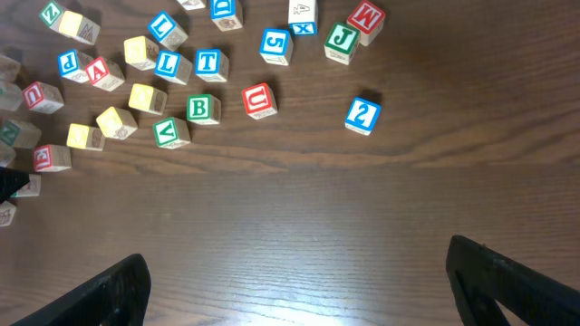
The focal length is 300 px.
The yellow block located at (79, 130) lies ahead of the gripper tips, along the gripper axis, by 28.7 centimeters.
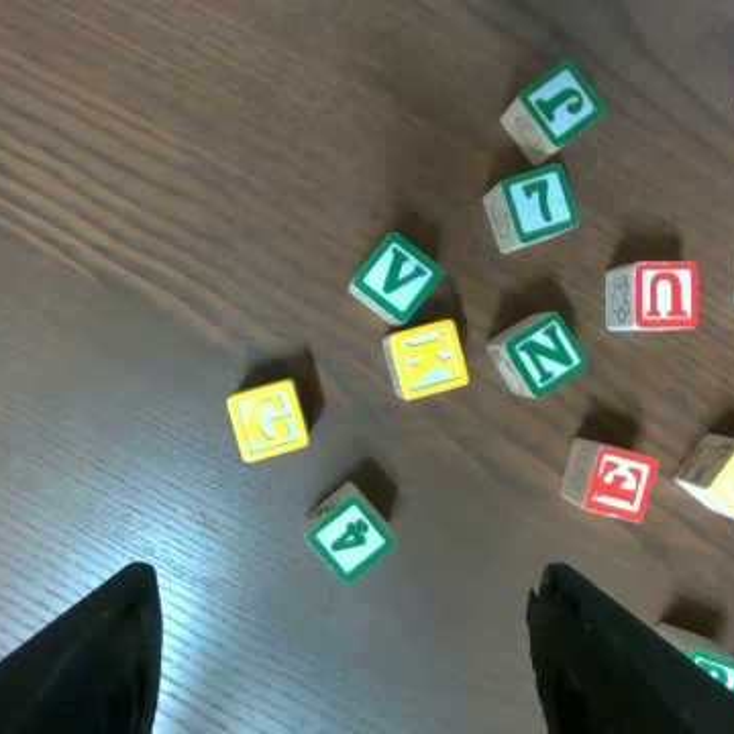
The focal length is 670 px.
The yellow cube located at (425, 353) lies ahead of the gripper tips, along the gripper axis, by 19.5 centimeters.
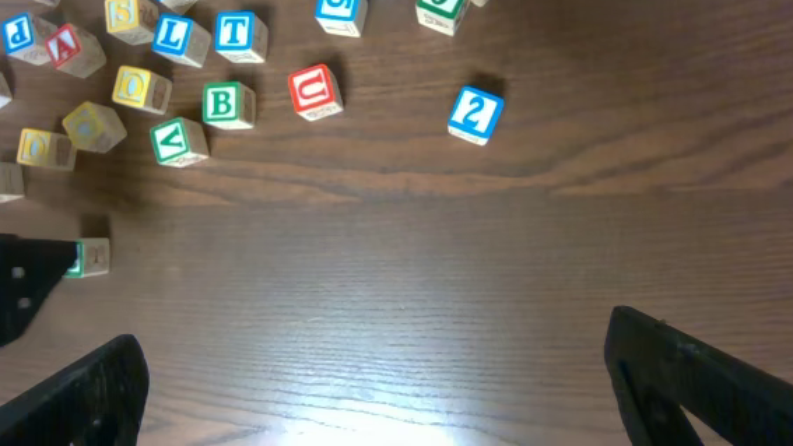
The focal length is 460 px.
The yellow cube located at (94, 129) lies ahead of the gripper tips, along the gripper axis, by 28.0 centimeters.
